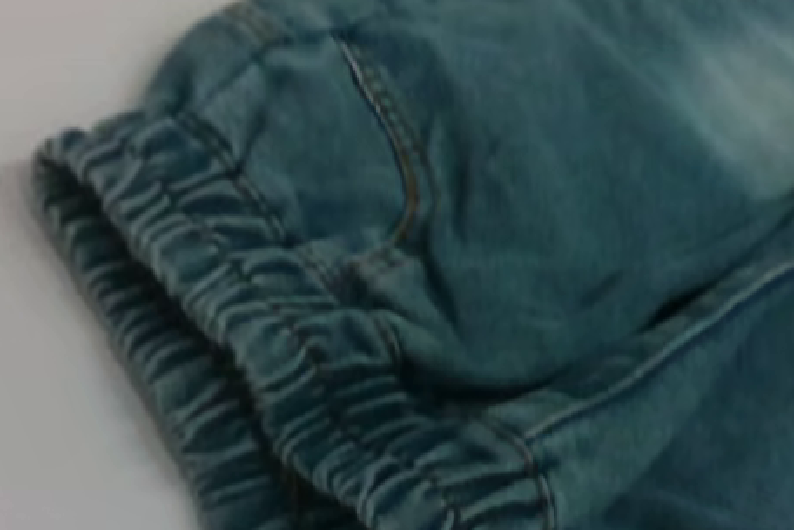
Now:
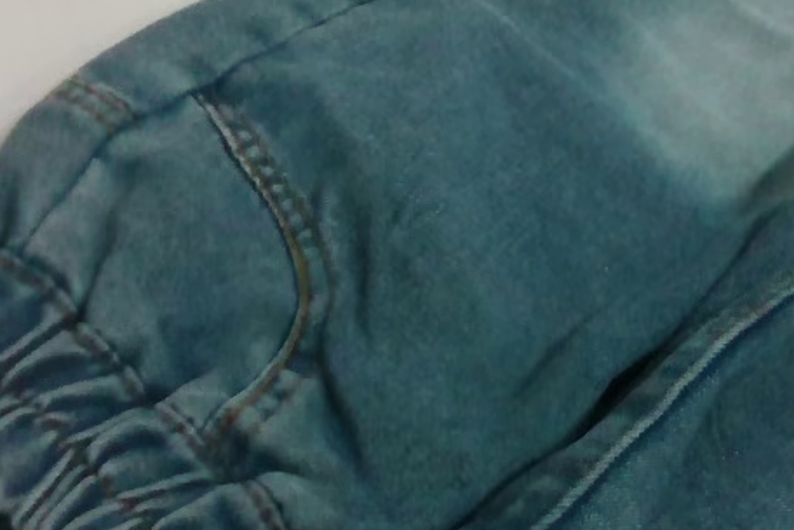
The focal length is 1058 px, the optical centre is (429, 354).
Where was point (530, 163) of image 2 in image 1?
[603, 135]
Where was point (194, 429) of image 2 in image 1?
[324, 269]
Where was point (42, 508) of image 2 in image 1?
[207, 294]
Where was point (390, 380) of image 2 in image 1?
[481, 271]
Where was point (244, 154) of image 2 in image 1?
[368, 85]
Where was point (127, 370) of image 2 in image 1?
[273, 217]
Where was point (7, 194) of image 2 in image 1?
[184, 74]
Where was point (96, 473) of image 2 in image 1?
[248, 281]
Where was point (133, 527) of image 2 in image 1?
[278, 321]
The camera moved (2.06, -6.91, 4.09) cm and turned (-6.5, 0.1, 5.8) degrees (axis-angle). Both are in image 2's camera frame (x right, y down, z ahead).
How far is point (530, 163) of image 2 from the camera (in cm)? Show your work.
Same point in image 1: (603, 135)
Lens distortion: small
Corrected for the turn = (603, 135) rotated by (6.5, -0.1, -5.8) degrees = (577, -11)
Disparity in y = -11 - 163 = -174 px
Pixels from centre = -11 - 354 = -365 px
Depth = (focal length · move down - pixels from centre · move ahead) / disparity = (1058 · (-6.91) - (-365) · 4.09) / (-174) = (-7310.78 - (-1492.85)) / (-174) = -5817.93 / (-174) = 33.4 cm
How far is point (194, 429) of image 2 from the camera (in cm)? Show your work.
Same point in image 1: (324, 269)
Lens distortion: small
Corrected for the turn = (324, 269) rotated by (6.5, -0.1, -5.8) degrees = (306, 158)
Disparity in y = 158 - 429 = -271 px
Pixels from centre = 158 - 354 = -196 px
Depth = (focal length · move down - pixels from centre · move ahead) / disparity = (1058 · (-6.91) - (-196) · 4.09) / (-271) = (-7310.78 - (-801.64)) / (-271) = -6509.14 / (-271) = 24.0 cm
